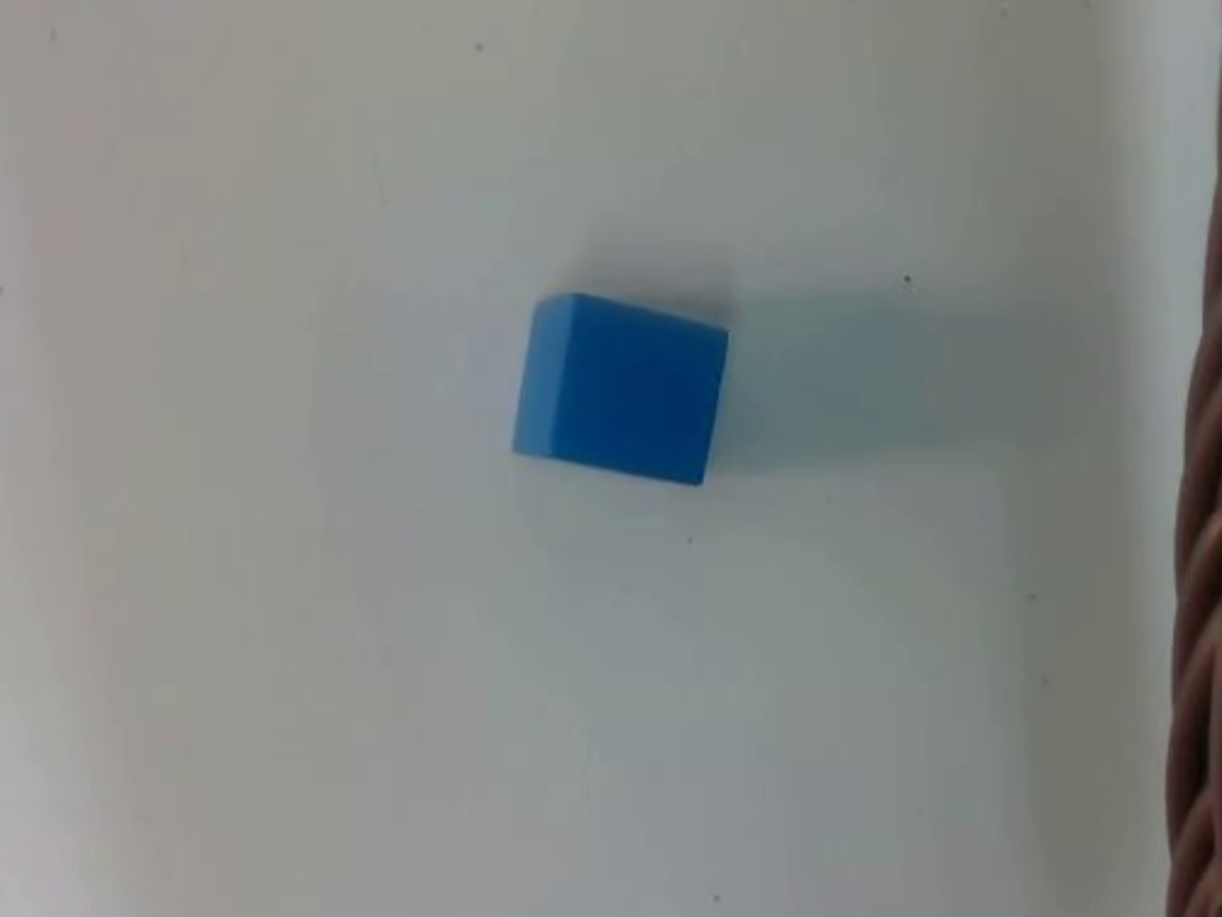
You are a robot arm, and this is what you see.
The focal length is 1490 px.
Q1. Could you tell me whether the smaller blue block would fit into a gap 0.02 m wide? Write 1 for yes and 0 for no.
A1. 0

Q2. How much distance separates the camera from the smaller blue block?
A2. 0.262 m.

